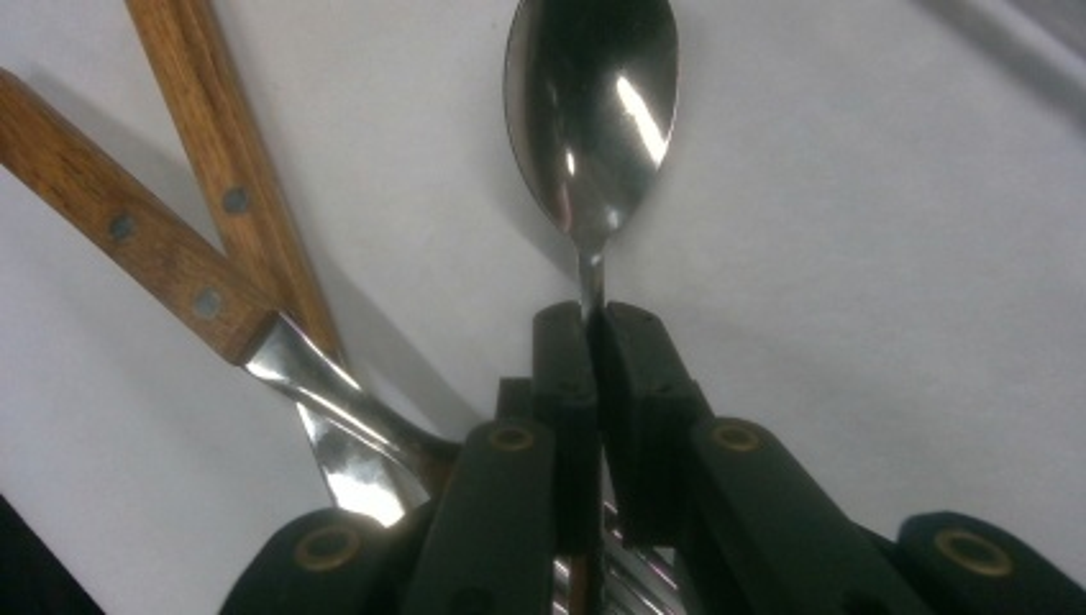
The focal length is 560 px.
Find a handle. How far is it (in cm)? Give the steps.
Location: (49, 157)
Edges: (97, 244), (144, 190)
Span in pixels = √((144 − 97)² + (244 − 190)²) = 72 px
Real span ≈ 1.4 cm
Distance from the camera = focal length × real span / span in pixels = 560 × 1.4 / 72 = 10.9 cm
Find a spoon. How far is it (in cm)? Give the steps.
Location: (592, 47)
Edges: (518, 162), (659, 162)
Span in pixels = 659 − 518 = 141 px
Real span ≈ 2.3 cm
Distance from the camera = focal length × real span / span in pixels = 560 × 2.3 / 141 = 9.1 cm
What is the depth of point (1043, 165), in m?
0.113
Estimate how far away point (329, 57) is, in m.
0.129
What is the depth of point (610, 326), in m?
0.090
